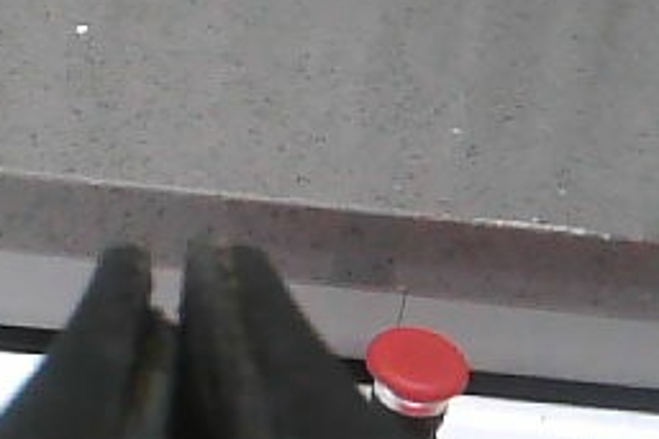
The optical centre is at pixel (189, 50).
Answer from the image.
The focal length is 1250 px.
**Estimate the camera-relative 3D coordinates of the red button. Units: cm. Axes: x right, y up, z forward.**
(8.4, -11.8, 47.6)

